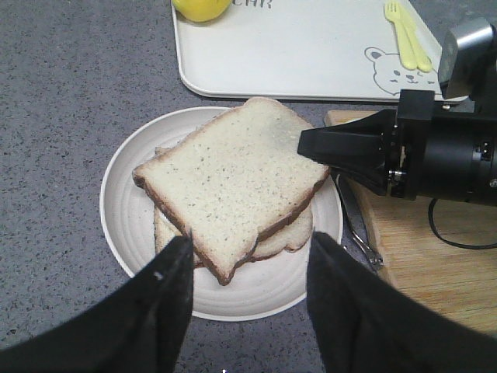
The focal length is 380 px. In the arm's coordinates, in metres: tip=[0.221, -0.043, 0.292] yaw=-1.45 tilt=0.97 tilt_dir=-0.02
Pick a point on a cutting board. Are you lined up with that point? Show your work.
Cutting board: at (453, 280)
Where the gripper would land if lowered straight down: (185, 364)
Error right in the image ~ 0.214 m
Error up in the image ~ 0.071 m
Image right, in the arm's axes = (cos(yaw), sin(yaw)) = (cos(-1.45), sin(-1.45)) = (0.121, -0.993)
Image up, in the arm's axes = (-sin(yaw), cos(yaw)) = (0.993, 0.121)
Move = error right * image right + error up * image up = 0.214 * (0.121, -0.993) + 0.071 * (0.993, 0.121) = (0.096, -0.204) m
Target = tip + move = (0.221, -0.043) + (0.096, -0.204) = (0.317, -0.247) m
Length of the move = sqrt(0.096**2 + (-0.204)**2) = 0.225 m
Lined up (within 0.02 m)? 0.225 >= 0.02, so no
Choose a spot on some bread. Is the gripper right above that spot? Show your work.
Bread: at (235, 182)
Where the gripper would land if lowered straight down: (185, 364)
Error right in the image ~ 0.021 m
Error up in the image ~ 0.123 m
Image right, in the arm's axes = (cos(yaw), sin(yaw)) = (cos(-1.45), sin(-1.45)) = (0.121, -0.993)
Image up, in the arm's axes = (-sin(yaw), cos(yaw)) = (0.993, 0.121)
Move = error right * image right + error up * image up = 0.021 * (0.121, -0.993) + 0.123 * (0.993, 0.121) = (0.125, -0.006) m
Target = tip + move = (0.221, -0.043) + (0.125, -0.006) = (0.346, -0.049) m
Length of the move = sqrt(0.125**2 + (-0.006)**2) = 0.125 m
Lined up (within 0.02 m)? 0.125 >= 0.02, so no
